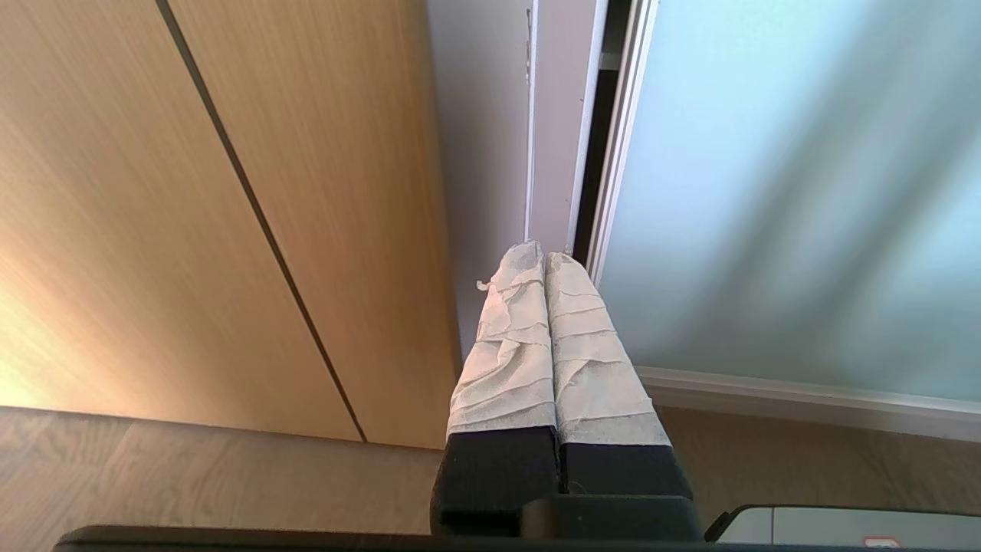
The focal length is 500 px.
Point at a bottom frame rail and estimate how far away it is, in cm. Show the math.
Position in the image: (804, 395)
Edge pixels: (806, 422), (811, 386)
Apparent span = √((811 − 806)² + (422 − 386)²) = 36 px
Physical span ≈ 6.0 cm
Depth = focal length × physical span ÷ apparent span = 500 × 6.0 ÷ 36 = 83.3 cm
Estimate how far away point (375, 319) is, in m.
0.531
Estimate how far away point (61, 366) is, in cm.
68.7
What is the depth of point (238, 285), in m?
0.509
